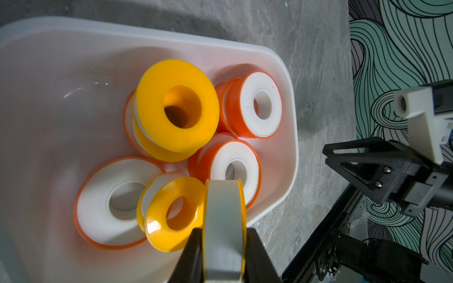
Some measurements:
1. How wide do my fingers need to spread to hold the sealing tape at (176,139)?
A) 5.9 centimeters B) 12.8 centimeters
A
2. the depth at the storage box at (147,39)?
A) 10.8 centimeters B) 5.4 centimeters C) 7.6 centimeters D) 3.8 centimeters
A
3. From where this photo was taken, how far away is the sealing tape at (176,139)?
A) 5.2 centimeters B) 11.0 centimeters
B
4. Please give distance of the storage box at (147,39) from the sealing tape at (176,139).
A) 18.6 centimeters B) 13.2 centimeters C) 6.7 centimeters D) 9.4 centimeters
C
